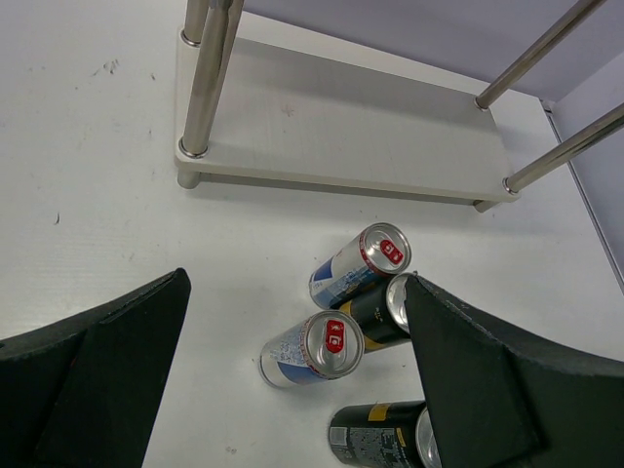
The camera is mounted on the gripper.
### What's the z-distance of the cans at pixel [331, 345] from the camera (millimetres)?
about 294 millimetres

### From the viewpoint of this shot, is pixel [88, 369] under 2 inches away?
no

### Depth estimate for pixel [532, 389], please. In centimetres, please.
about 6.4 centimetres

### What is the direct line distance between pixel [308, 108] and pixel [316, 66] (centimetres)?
about 8.0 centimetres

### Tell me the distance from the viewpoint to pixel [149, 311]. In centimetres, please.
about 11.5 centimetres

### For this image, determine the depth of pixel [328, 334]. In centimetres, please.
about 29.7 centimetres

